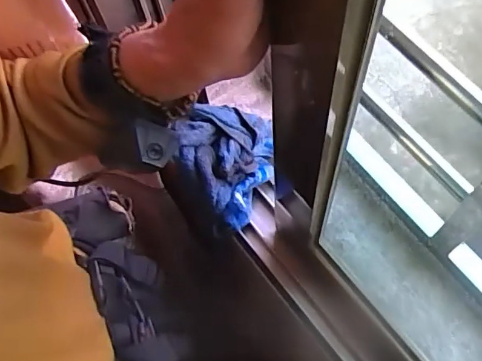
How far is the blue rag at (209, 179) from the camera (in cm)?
61.6
